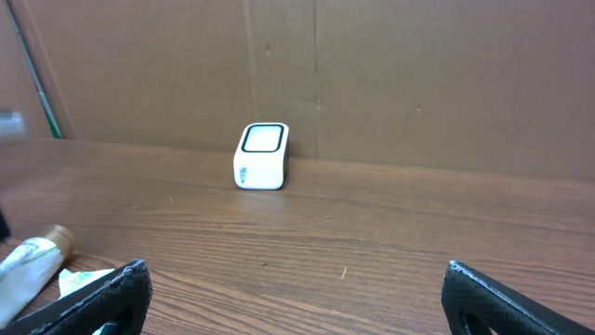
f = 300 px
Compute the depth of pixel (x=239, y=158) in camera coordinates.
The camera sees pixel (x=239, y=158) at a depth of 21.0 inches.
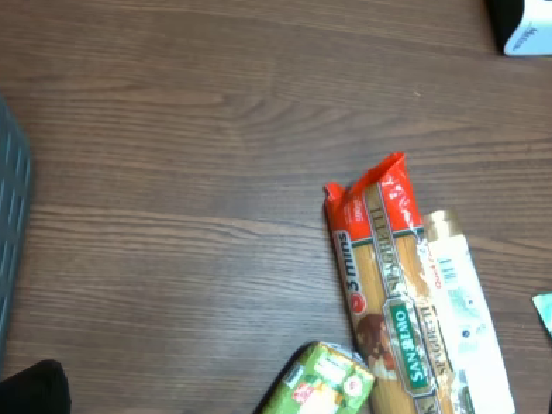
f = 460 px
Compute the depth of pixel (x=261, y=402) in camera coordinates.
The camera sees pixel (x=261, y=402) at a depth of 14.9 inches.
